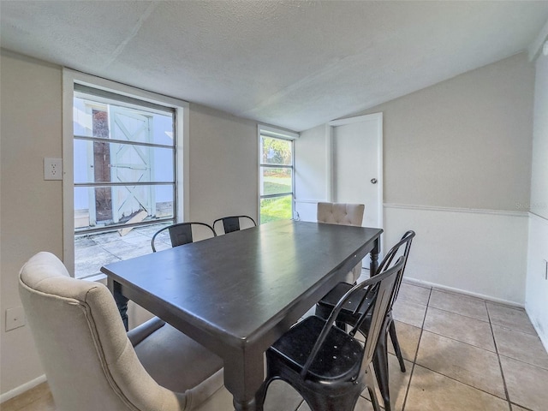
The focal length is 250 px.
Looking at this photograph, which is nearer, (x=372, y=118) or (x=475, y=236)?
(x=475, y=236)

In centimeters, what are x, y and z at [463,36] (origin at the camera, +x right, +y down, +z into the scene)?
(151, -135, 198)

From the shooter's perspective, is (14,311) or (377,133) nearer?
(14,311)

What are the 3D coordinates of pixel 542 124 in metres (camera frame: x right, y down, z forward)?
(2.19, -0.66, 2.03)

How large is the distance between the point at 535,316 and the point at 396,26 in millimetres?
2558

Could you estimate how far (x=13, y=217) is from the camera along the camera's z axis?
1.43 metres

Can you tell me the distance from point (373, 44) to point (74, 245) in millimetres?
2586

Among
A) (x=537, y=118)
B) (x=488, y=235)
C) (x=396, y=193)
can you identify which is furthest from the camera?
(x=396, y=193)

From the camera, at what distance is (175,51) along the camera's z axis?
160cm

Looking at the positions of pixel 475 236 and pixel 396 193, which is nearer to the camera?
pixel 475 236

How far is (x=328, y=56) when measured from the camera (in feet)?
6.29

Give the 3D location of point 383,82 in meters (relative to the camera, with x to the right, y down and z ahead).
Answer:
(1.12, -1.26, 2.55)

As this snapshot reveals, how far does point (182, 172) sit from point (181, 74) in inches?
32.8

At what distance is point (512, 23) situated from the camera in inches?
74.8

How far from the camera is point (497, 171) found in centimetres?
249

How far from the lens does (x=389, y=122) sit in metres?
3.14

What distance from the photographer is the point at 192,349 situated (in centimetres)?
105

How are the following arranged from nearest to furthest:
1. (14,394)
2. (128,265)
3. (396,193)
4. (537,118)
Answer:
(128,265) < (14,394) < (537,118) < (396,193)

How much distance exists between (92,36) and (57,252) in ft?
4.33

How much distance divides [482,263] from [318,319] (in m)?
2.39

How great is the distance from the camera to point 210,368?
96 cm

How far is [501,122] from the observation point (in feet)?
8.07

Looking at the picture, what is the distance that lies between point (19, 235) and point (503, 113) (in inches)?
158
